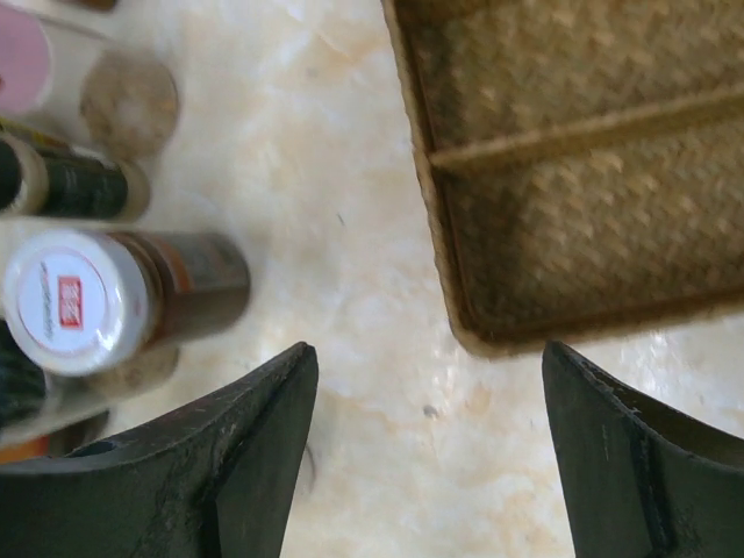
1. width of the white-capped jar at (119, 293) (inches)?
2.2 in
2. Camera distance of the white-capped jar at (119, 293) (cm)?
20.2 cm
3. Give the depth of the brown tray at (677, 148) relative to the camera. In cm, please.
24.8 cm
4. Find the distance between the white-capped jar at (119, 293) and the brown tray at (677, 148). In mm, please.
262 mm
